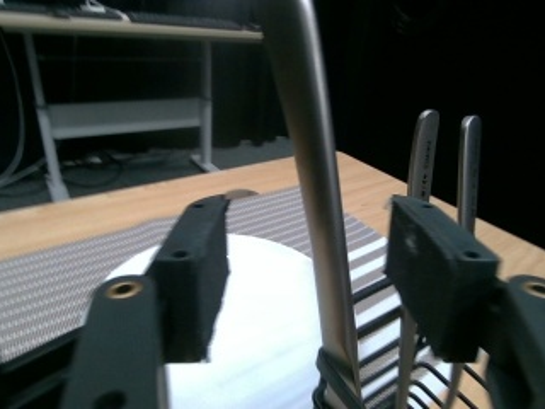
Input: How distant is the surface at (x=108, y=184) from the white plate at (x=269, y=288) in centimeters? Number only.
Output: 161.3
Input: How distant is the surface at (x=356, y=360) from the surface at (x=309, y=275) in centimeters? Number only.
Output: 22.3
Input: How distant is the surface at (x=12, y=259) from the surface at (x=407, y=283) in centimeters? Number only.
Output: 36.2
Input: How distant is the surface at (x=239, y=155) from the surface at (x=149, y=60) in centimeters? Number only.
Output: 71.5
